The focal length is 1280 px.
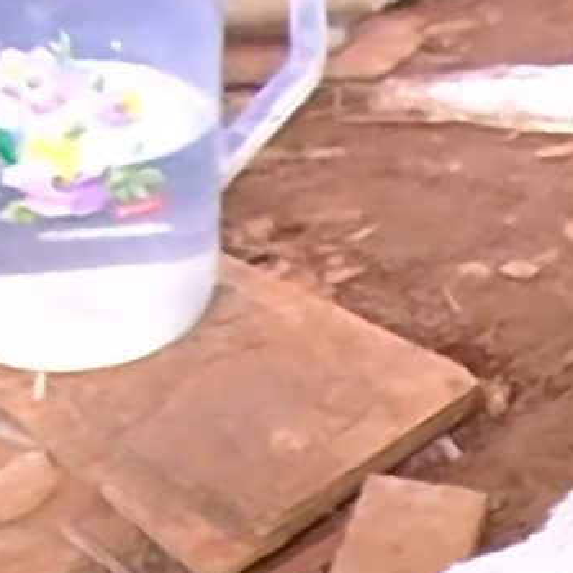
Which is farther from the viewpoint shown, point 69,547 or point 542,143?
point 542,143

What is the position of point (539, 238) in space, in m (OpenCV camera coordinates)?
(0.137, -0.026, 0.690)

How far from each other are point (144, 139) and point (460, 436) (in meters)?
0.190

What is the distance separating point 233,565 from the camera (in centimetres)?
50.4

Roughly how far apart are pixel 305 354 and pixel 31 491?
145 millimetres

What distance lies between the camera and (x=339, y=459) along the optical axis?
0.538m

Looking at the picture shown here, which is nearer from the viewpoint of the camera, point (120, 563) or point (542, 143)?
point (120, 563)

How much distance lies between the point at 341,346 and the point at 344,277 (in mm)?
78

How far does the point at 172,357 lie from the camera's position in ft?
1.995

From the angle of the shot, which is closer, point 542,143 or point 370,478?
point 370,478

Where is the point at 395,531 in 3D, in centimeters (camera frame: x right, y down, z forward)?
(4.4, 9.8, 51.2)

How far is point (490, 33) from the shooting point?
917 millimetres

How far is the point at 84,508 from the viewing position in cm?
53.2

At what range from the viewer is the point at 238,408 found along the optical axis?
1.872 ft

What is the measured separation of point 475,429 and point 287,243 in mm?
190

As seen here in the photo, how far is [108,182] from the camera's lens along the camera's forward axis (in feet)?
1.806

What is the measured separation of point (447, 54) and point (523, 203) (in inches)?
8.14

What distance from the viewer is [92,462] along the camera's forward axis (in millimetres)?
548

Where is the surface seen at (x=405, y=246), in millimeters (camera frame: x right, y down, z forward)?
(65, -22, 699)

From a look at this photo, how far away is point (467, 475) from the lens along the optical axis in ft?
1.792

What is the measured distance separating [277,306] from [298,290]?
2.6cm
